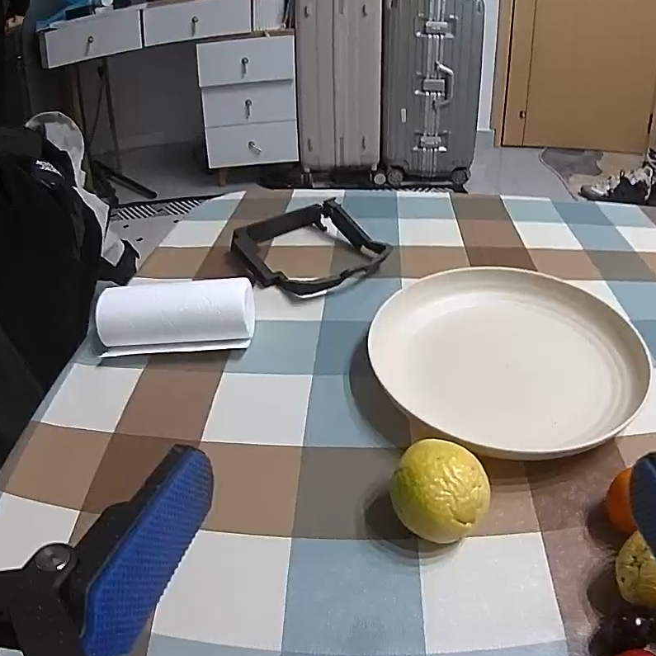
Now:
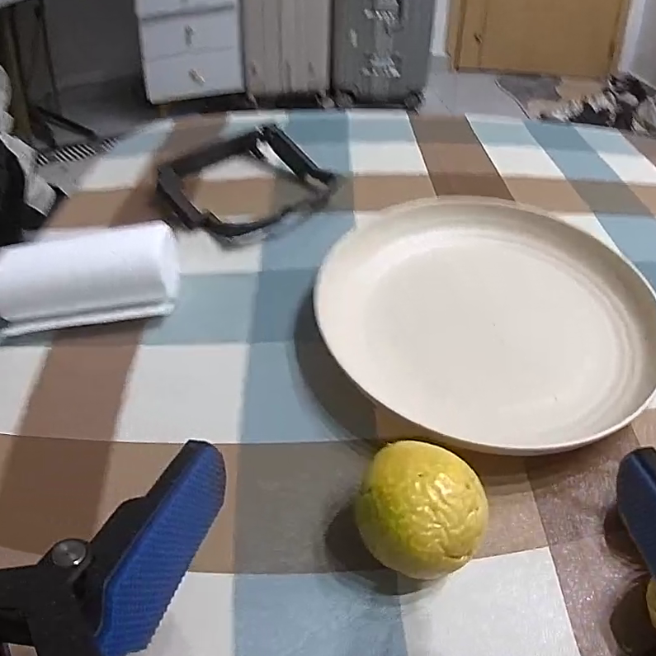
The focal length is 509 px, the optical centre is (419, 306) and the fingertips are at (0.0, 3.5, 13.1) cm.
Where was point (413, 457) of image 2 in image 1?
[434, 447]
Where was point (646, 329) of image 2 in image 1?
[636, 372]
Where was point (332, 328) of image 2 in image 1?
[380, 364]
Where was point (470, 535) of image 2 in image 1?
[473, 506]
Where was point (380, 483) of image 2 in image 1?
[409, 464]
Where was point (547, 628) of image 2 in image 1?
[535, 592]
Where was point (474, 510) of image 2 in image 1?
[477, 486]
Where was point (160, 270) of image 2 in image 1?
[243, 314]
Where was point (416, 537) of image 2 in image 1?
[431, 501]
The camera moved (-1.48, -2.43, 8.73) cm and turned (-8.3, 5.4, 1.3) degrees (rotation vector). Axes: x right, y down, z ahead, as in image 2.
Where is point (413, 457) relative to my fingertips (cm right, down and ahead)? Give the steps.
In image 1: (434, 447)
Lens distortion: small
Without the rotation = (434, 447) rotated by (8.3, -5.4, -1.3) degrees = (388, 370)
Parallax in y = 370 − 457 = -87 px
Pixels from centre = 370 − 306 = 64 px
Depth = (focal length × move down − pixels from centre × move ahead) / parallax = (509 × (-2.43) − 64 × 8.73) / (-87) = (-1236.87 − 558.72) / (-87) = -1795.59 / (-87) = 20.6 cm
Right of the camera ≈ -0.2 cm
Down from the camera ≈ 6.4 cm
From the fingertips = (right, down, depth) − fingertips = (-0.2, 6.4, 20.6) − (0.0, 3.5, 13.1) = (-0.2, 2.9, 7.5) cm
Between the fingers? no
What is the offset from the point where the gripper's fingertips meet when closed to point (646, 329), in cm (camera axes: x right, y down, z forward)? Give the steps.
In image 1: (636, 372)
Lens distortion: large, but it mostly cancels out here
Without the rotation = (636, 372) rotated by (8.3, -5.4, -1.3) degrees = (580, 293)
Parallax in x = 580 − 646 = -66 px
Pixels from centre = 580 − 419 = 161 px
Depth = (focal length × move right − pixels from centre × move ahead) / parallax = (509 × (-1.48) − 161 × 8.73) / (-66) = (-753.32 − 1405.53) / (-66) = -2158.85 / (-66) = 32.7 cm
Right of the camera ≈ 15.7 cm
Down from the camera ≈ 1.6 cm
From the fingertips = (right, down, depth) − fingertips = (15.7, 1.6, 32.7) − (0.0, 3.5, 13.1) = (15.7, -1.9, 19.6) cm
Between the fingers? no
